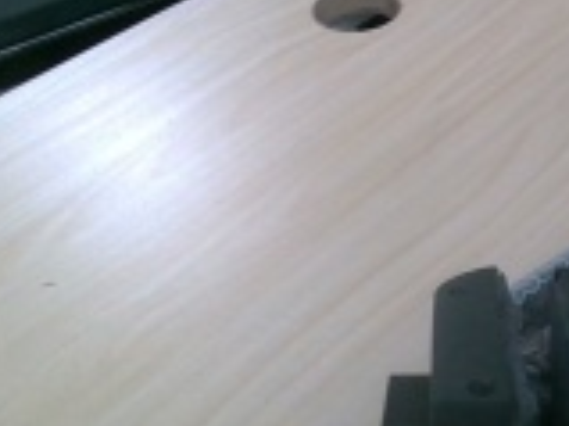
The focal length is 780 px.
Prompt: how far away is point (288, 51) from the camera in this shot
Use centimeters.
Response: 42.2 centimeters

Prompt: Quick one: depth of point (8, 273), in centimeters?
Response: 33.9 centimeters

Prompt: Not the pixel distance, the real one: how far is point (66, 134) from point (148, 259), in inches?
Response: 3.9 inches

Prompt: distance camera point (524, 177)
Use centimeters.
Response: 32.9 centimeters

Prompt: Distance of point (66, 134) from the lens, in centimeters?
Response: 39.9 centimeters

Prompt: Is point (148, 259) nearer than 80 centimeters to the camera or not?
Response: yes

